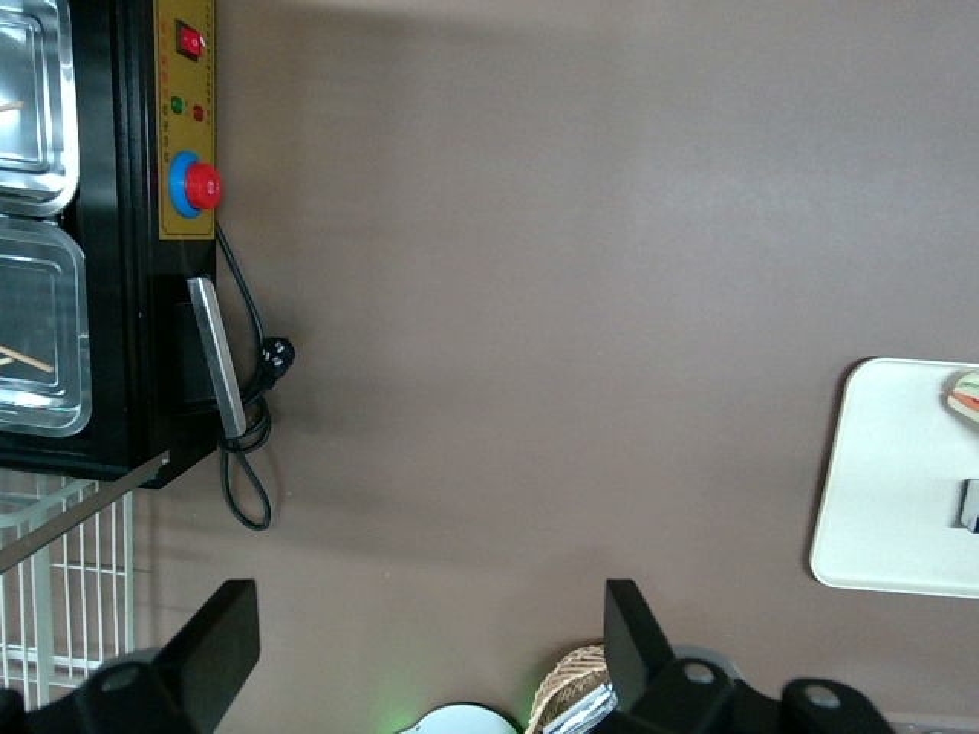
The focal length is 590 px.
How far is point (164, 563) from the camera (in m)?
0.689
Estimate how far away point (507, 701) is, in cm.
69.2
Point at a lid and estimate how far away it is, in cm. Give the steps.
Pixel: (46, 367)
Opposite edges: (45, 224), (45, 435)
Span in the image = 435 − 224 = 211 px
Actual span ≈ 17.6 cm
Depth = focal length × actual span / span in the image = 590 × 17.6 / 211 = 49.2 cm
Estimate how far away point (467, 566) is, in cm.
66.1
